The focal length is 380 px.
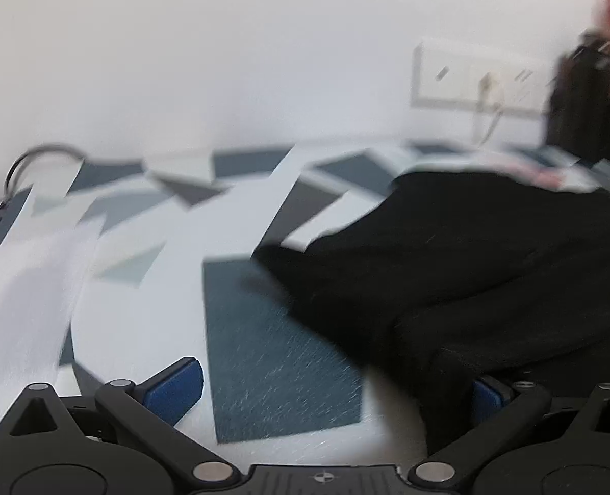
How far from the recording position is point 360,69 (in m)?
0.44

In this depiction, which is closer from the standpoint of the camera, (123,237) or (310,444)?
(310,444)

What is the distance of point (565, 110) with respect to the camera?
486 millimetres

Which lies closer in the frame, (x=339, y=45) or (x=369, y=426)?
(x=369, y=426)

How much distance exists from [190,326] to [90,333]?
0.06m

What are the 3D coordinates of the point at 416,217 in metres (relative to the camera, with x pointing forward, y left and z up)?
(0.253, -0.077, 0.021)

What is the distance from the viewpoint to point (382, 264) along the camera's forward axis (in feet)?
0.62

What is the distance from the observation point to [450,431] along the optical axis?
10.4 cm

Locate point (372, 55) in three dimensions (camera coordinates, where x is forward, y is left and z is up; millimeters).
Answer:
(432, -82, 244)

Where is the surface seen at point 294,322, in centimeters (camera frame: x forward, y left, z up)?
(18.6, 0.5, -3.7)

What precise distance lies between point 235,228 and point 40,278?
0.503ft

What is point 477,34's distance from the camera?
435 millimetres

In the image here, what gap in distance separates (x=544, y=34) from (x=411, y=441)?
0.62 meters

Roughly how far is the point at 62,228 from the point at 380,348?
0.960 feet

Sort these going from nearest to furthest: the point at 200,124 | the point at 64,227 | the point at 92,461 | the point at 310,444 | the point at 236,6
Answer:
the point at 92,461 → the point at 310,444 → the point at 64,227 → the point at 236,6 → the point at 200,124

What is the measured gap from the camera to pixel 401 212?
0.27 m

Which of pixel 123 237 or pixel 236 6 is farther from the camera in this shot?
pixel 236 6

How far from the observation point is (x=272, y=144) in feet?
1.52

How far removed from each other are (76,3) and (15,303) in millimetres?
353

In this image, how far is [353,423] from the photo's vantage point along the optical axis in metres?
0.14

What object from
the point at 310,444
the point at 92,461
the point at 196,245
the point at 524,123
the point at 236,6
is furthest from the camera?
the point at 524,123

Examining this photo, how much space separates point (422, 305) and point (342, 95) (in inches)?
14.31

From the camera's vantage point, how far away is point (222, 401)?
146mm
